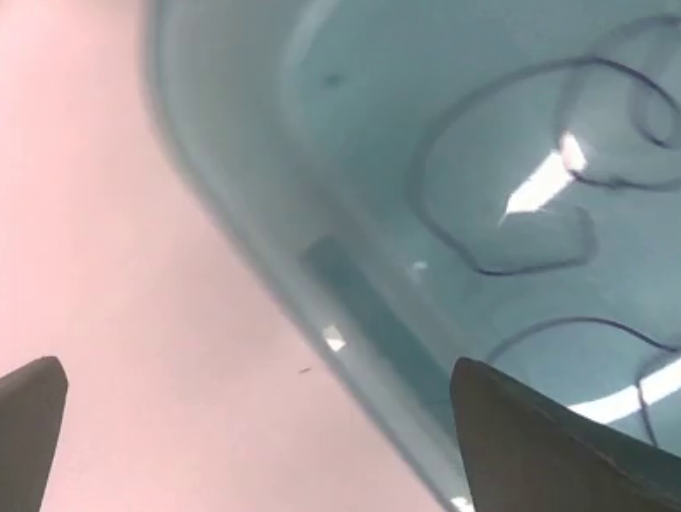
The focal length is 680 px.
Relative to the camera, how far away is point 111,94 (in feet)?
1.13

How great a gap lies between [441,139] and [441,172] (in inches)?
0.58

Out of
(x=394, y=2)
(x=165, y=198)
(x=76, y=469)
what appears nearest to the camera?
(x=394, y=2)

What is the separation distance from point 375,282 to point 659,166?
130mm

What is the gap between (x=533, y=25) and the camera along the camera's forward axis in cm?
30.9

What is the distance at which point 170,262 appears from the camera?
349 millimetres

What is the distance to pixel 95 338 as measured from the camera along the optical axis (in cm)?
36.2

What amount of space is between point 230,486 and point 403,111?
0.21m

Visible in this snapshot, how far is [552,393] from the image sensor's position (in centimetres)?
32.2

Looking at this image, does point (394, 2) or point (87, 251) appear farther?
point (87, 251)

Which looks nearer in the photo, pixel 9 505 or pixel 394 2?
pixel 9 505

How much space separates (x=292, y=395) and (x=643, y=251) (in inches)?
6.89

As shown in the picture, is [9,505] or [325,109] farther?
[325,109]

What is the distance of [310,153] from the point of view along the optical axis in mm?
331

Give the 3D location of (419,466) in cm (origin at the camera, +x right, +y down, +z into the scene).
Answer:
(3.9, 10.5, 33.7)

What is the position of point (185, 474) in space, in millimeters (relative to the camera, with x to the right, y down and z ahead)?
(-86, 121, 360)

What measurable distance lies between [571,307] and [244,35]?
198 millimetres

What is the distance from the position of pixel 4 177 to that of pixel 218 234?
0.13 m

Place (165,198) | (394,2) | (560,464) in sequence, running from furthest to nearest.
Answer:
1. (165,198)
2. (394,2)
3. (560,464)

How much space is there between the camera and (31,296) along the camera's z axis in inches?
14.45

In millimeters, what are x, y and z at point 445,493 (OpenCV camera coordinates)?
(52, 118, 336)

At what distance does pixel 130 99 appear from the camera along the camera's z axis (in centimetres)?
34.4

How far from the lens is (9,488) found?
0.359ft
